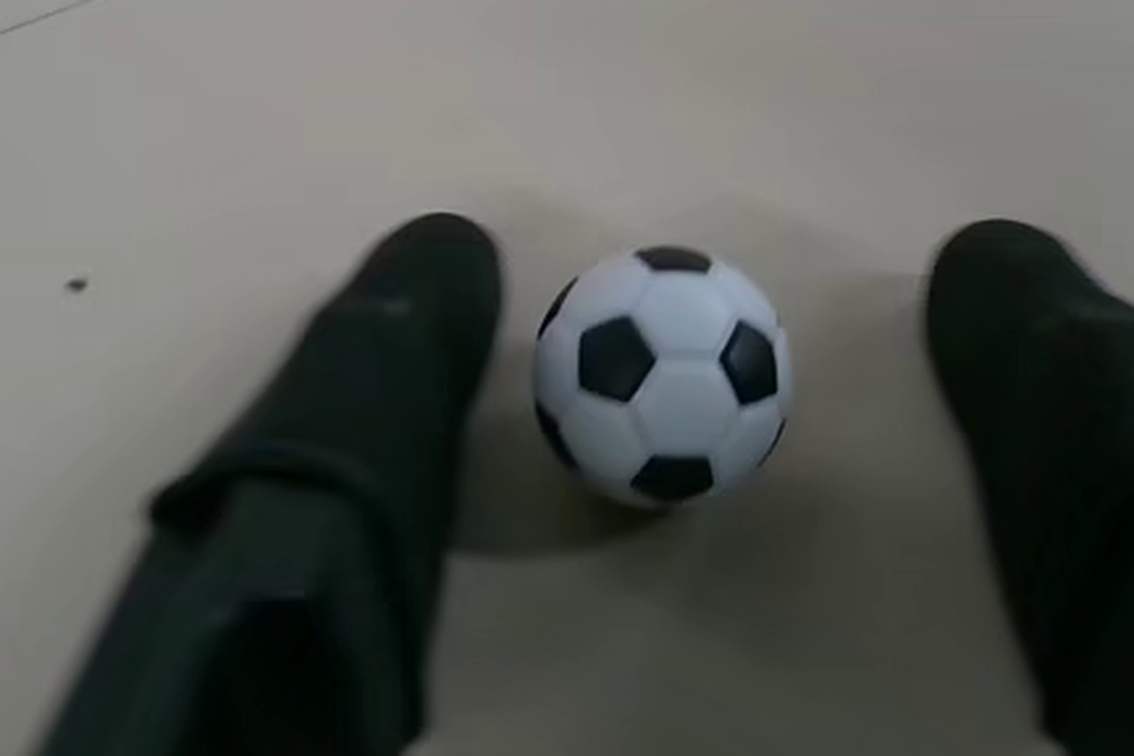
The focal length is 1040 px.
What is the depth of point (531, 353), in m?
0.10
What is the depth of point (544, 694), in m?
0.08
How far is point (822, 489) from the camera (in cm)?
9.0
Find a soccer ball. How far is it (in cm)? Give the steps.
Location: (662, 374)
Opposite edges: (535, 397), (789, 354)
Span in pixels = sqrt((789 - 535)^2 + (397 - 354)^2) = 258 px
Real span: about 2.3 cm
Depth = focal length * real span / span in pixels = 1040 * 2.3 / 258 = 9.3 cm
